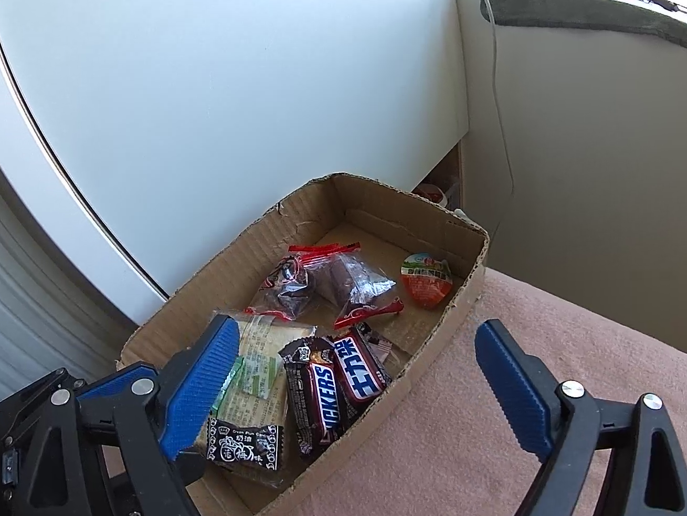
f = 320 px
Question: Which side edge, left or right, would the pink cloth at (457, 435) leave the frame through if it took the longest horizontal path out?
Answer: Left

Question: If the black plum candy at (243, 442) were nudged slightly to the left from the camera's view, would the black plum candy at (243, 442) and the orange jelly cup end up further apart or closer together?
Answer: Further apart

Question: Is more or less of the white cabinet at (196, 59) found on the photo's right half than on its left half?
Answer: Less

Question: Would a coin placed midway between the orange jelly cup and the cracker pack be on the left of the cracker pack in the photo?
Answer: No

